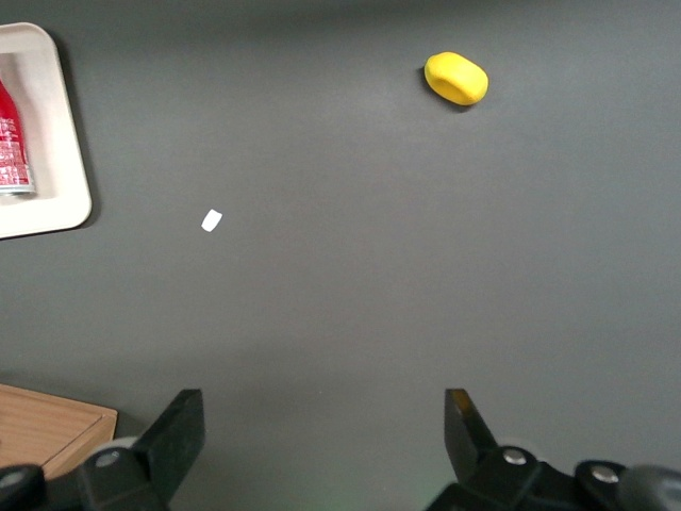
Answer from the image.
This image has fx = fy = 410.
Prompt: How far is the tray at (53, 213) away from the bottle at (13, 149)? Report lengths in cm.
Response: I get 9.1 centimetres.

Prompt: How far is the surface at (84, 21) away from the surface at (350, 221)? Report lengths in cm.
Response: I get 44.5 centimetres.

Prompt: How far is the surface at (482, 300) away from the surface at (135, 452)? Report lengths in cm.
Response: I get 55.4 centimetres.

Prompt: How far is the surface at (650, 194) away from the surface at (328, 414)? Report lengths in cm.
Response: I get 56.9 centimetres.

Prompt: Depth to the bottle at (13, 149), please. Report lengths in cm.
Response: Depth: 52.8 centimetres.

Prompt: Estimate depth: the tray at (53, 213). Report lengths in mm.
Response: Estimated at 567 millimetres.

